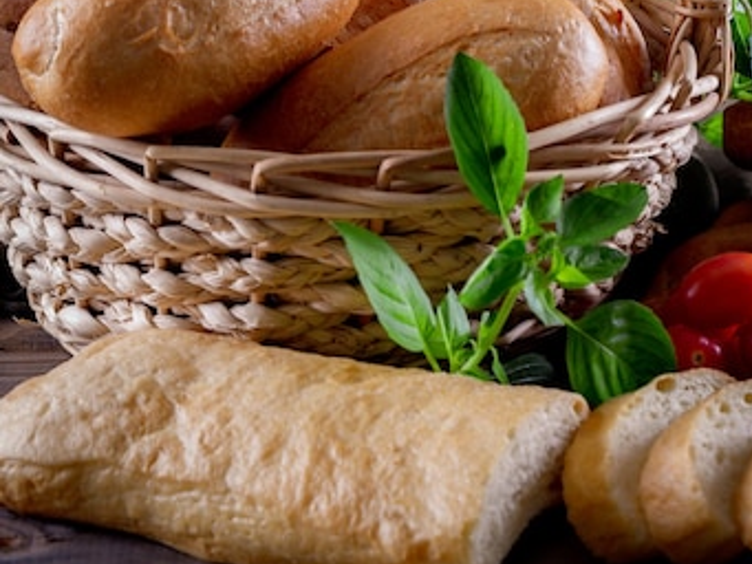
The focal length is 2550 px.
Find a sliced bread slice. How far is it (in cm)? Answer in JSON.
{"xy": [622, 461], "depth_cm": 79.5}
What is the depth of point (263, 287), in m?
0.843
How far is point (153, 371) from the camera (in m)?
0.821
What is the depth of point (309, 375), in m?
0.819
